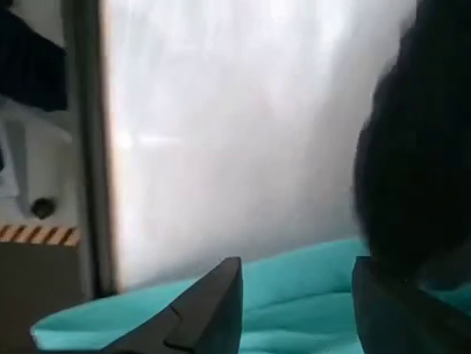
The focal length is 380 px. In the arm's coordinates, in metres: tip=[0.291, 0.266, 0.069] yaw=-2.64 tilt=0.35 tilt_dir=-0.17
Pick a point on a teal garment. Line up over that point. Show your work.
Teal garment: at (308, 310)
Where the gripper would land: (322, 233)
Offset right in the image ≈ -0.002 m
Offset up in the image ≈ -0.029 m
Image right, in the arm's axes = (cos(yaw), sin(yaw)) = (cos(-2.64), sin(-2.64)) = (-0.877, -0.481)
Image up, in the arm's axes = (-sin(yaw), cos(yaw)) = (0.481, -0.877)
Move = offset right * image right + offset up * image up = -0.002 * (-0.877, -0.481) + (-0.029) * (0.481, -0.877) = (-0.012, 0.026) m
Target = tip + move = (0.291, 0.266) + (-0.012, 0.026) = (0.279, 0.292) m
Length of the move = sqrt((-0.012)^2 + 0.026^2) = 0.029 m
Lined up before moving (within 0.02 m)? 0.029 >= 0.02, so no
